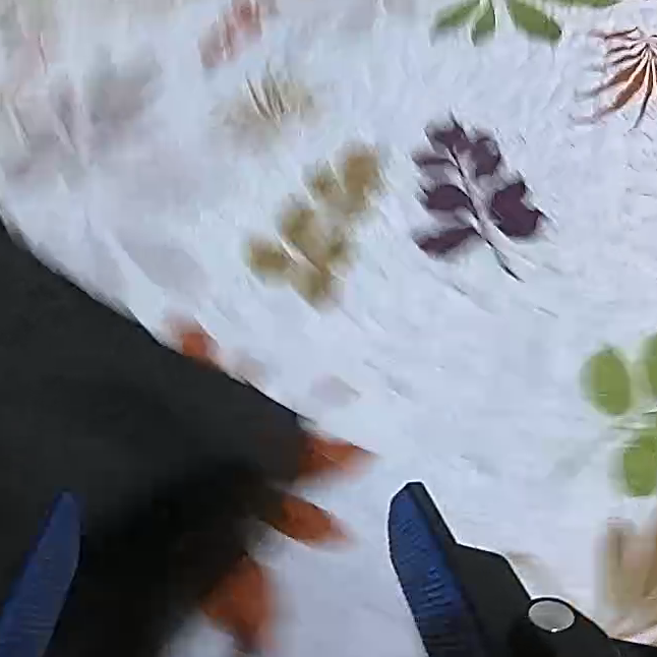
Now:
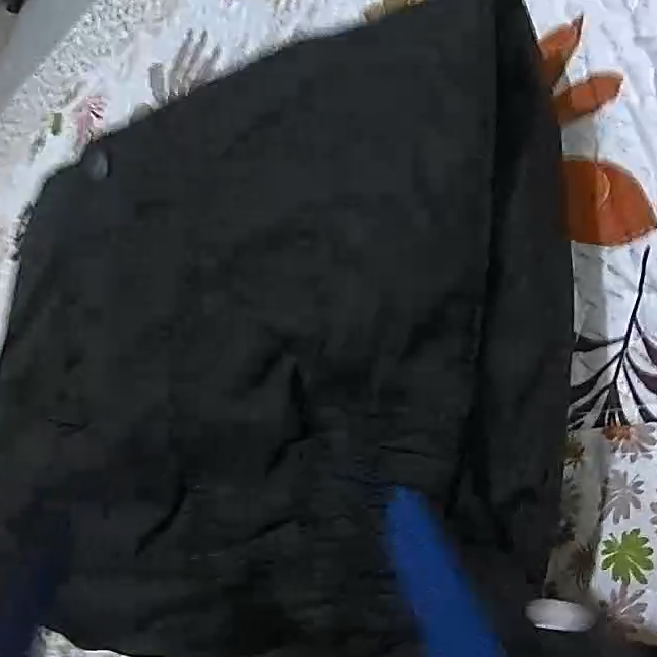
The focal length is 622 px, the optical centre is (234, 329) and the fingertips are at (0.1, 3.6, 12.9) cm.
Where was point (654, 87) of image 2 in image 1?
[355, 573]
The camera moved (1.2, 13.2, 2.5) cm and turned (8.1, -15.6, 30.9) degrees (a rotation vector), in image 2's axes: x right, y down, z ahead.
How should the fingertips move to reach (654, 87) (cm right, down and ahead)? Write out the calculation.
In image 1: (355, 573)
Lens distortion: too large to triangulate
Depth ≈ 13.9 cm
Right of the camera ≈ 12.1 cm
Down from the camera ≈ -7.0 cm
Offset = (right, down, depth) - fingertips = (12.1, -7.0, 13.9) - (0.1, 3.6, 12.9) = (12.0, -10.6, 1.0) cm
Would the fingertips close on that exact spot? no
